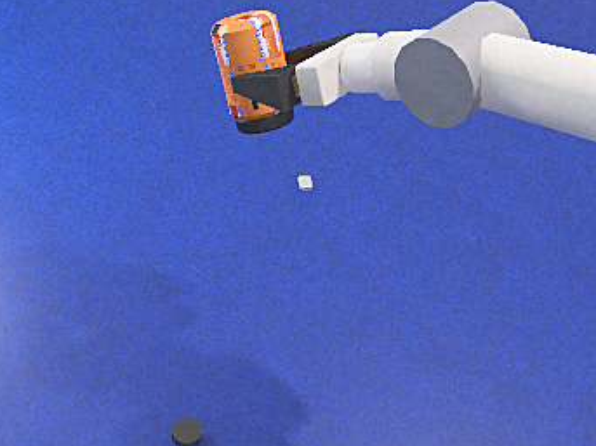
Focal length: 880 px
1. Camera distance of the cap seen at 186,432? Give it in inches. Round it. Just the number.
38
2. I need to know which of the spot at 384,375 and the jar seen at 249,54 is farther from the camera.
spot at 384,375
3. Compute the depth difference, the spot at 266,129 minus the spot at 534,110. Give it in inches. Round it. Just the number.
8
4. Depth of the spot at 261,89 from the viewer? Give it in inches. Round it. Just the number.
32
